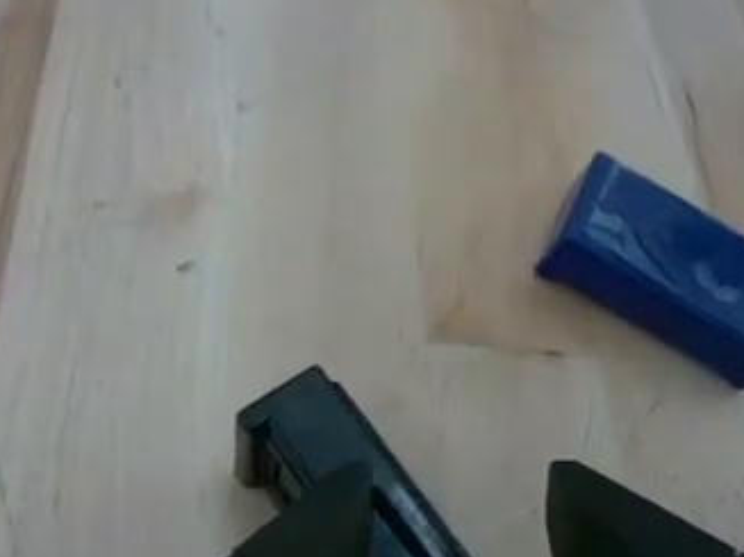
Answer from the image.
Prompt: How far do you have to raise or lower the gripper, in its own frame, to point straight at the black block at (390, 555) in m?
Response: 0.012 m down.

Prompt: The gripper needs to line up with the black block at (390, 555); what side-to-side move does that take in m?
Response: 0.011 m to the left.

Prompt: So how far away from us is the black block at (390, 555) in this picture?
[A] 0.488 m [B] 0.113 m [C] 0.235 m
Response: B

